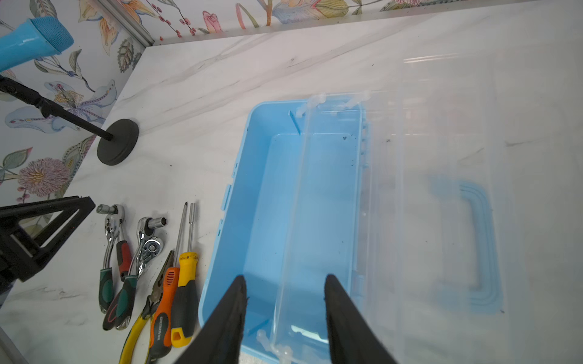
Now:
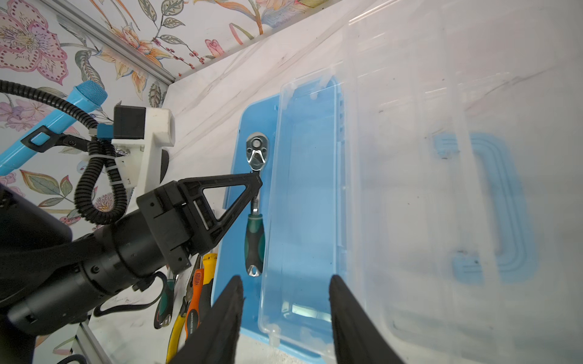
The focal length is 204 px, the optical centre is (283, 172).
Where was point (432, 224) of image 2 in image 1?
[424, 255]
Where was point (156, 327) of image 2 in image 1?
[105, 328]
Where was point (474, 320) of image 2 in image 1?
[451, 343]
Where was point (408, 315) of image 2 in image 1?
[396, 335]
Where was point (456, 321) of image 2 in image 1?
[437, 343]
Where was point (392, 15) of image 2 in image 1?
[407, 53]
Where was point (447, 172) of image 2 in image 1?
[442, 211]
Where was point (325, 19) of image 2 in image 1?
[342, 34]
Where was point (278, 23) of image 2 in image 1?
[288, 21]
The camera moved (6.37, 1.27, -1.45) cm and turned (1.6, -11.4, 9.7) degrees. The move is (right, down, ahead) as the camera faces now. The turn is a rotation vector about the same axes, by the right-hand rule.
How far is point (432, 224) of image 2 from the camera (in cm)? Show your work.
Same point in image 1: (424, 255)
Lens distortion: small
Without the rotation = (424, 255) rotated by (-1.6, 11.4, -9.7) degrees = (513, 245)
Shift in x = 513 - 432 = 81 px
Pixels from centre = 513 - 283 = 230 px
Depth = (focal length * move right - pixels from centre * move ahead) / shift = (204 * 6.37 - 230 * (-1.45)) / 81 = (1299.48 - (-333.5)) / 81 = 1632.98 / 81 = 20.2 cm
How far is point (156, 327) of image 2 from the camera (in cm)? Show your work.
Same point in image 1: (105, 328)
Lens distortion: small, but non-square pixels can throw off triangulation
Depth by eye ≈ 37.2 cm
